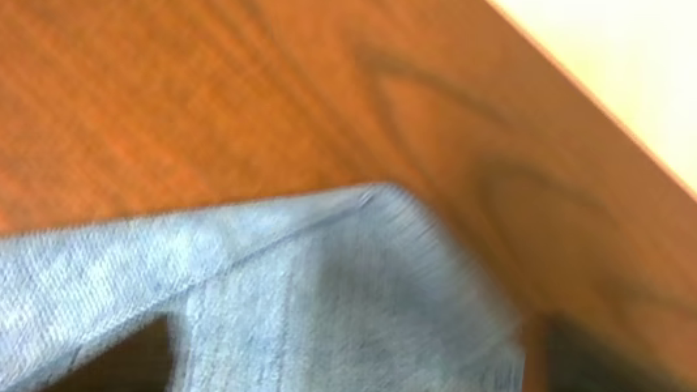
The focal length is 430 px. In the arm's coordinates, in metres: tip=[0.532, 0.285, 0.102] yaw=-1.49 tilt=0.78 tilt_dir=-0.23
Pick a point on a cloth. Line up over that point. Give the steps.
Cloth: at (345, 329)
Going straight down, the gripper lands at: (282, 333)
Gap right in the image ≈ 0.030 m
Gap up in the image ≈ 0.002 m
Image right, in the arm's axes = (cos(yaw), sin(yaw)) = (cos(-1.49), sin(-1.49)) = (0.081, -0.997)
Image up, in the arm's axes = (-sin(yaw), cos(yaw)) = (0.997, 0.081)
Move = gap right · image right + gap up · image up = 0.030 · (0.081, -0.997) + 0.002 · (0.997, 0.081) = (0.004, -0.030) m
Target = tip + move = (0.532, 0.285) + (0.004, -0.030) = (0.536, 0.255) m
Distance to move = √(0.004² + (-0.030)²) = 0.030 m
Lined up before moving (within 0.02 m)? 0.030 ≥ 0.02, so no
